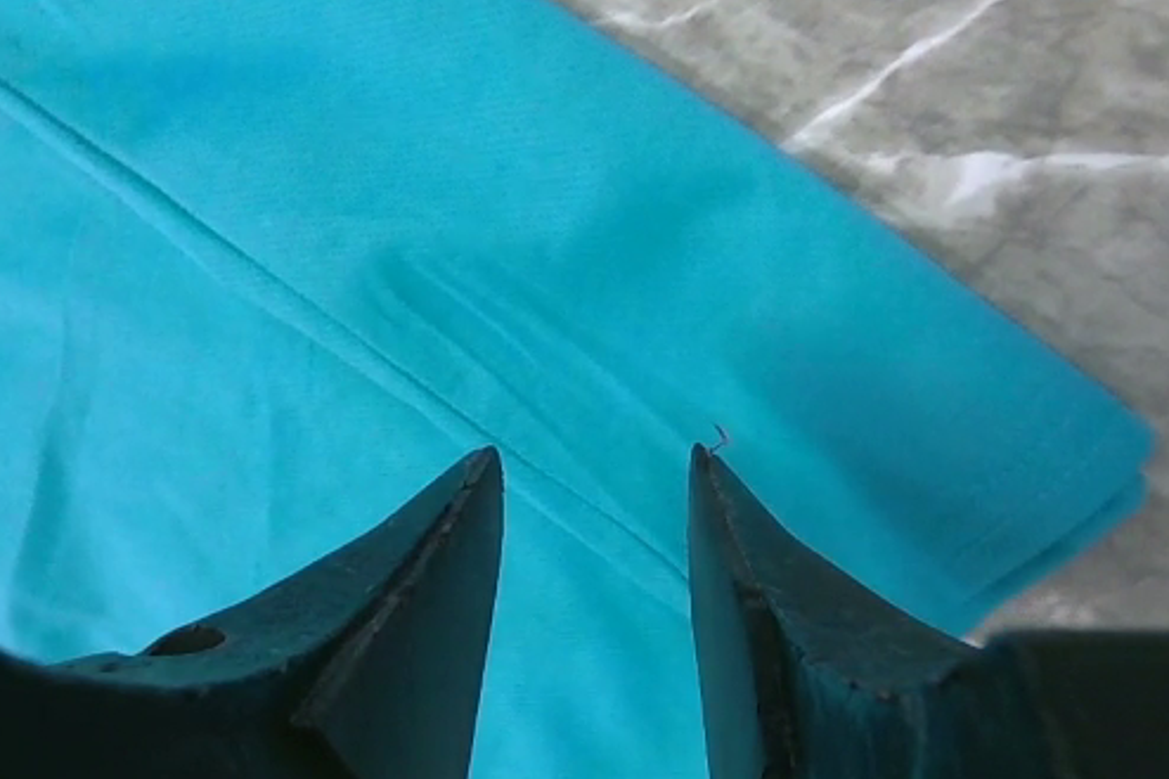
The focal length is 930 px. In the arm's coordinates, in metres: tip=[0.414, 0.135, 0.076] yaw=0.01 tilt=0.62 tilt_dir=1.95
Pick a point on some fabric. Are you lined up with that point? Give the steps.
Fabric: pixel (256, 209)
Going straight down, the gripper lands at: (669, 364)
Error right in the image ≈ -0.098 m
Error up in the image ≈ 0.031 m
Image right, in the arm's axes = (cos(yaw), sin(yaw)) = (cos(0.01), sin(0.01)) = (1.000, 0.010)
Image up, in the arm's axes = (-sin(yaw), cos(yaw)) = (-0.010, 1.000)
Move = error right × image right + error up × image up = -0.098 × (1.000, 0.010) + 0.031 × (-0.010, 1.000) = (-0.098, 0.030) m
Goal = tip + move = (0.414, 0.135) + (-0.098, 0.030) = (0.316, 0.165) m
Length of the move = √((-0.098)² + 0.030²) = 0.102 m
Lined up (within 0.02 m)? 0.102 ≥ 0.02, so no
